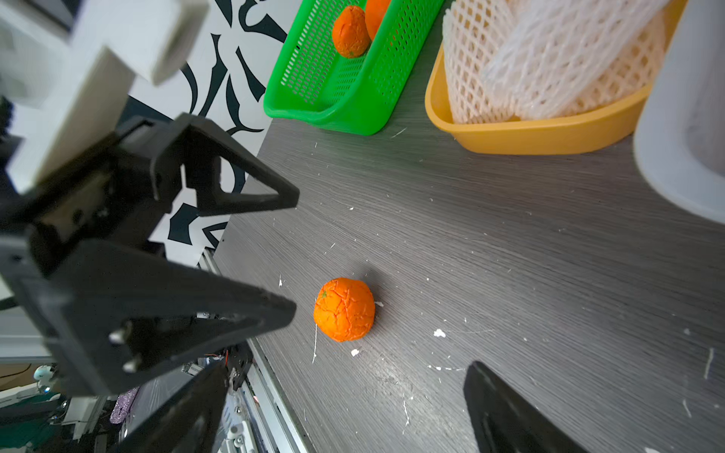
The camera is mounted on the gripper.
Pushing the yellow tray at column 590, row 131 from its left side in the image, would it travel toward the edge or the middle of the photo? the edge
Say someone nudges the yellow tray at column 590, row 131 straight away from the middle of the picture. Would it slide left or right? right
